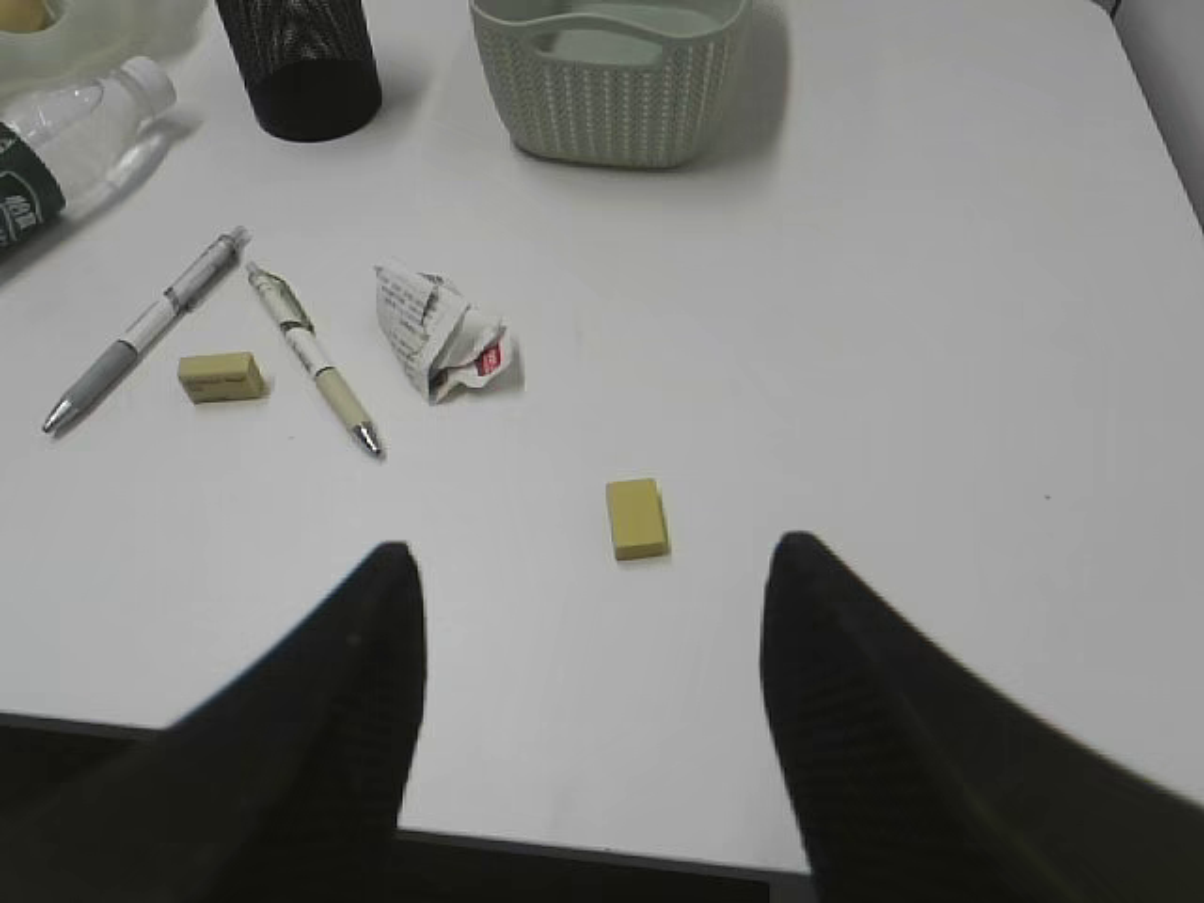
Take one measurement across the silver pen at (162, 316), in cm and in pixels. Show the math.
Real span: about 14.6 cm
Opposite edges: (47, 432), (248, 231)
Span in pixels = sqrt((248 - 47)^2 + (432 - 231)^2) = 284 px
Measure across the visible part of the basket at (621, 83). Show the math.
Real span: about 13.0 cm
Opposite edges: (490, 83), (730, 83)
Span in pixels = 730 - 490 = 240 px
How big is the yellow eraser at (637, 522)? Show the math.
Real span: about 3.4 cm
Opposite edges: (632, 479), (642, 558)
Span in pixels = sqrt((642 - 632)^2 + (558 - 479)^2) = 80 px
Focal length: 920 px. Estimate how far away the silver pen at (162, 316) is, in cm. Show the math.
Depth = focal length * real span / span in pixels = 920 * 14.6 / 284 = 47.3 cm
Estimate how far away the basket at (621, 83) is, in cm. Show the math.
Depth = focal length * real span / span in pixels = 920 * 13.0 / 240 = 49.8 cm
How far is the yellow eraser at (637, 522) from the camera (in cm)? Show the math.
Depth = focal length * real span / span in pixels = 920 * 3.4 / 80 = 39.1 cm
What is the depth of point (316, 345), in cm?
44.4
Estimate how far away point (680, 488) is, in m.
0.398
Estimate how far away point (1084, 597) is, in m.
0.364
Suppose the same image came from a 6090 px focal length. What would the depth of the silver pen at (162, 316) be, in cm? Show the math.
Depth = focal length * real span / span in pixels = 6090 * 14.6 / 284 = 313.1 cm
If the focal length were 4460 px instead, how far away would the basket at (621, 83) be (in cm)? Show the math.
Depth = focal length * real span / span in pixels = 4460 * 13.0 / 240 = 241.6 cm
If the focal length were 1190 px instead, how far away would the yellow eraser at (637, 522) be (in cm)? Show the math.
Depth = focal length * real span / span in pixels = 1190 * 3.4 / 80 = 50.6 cm
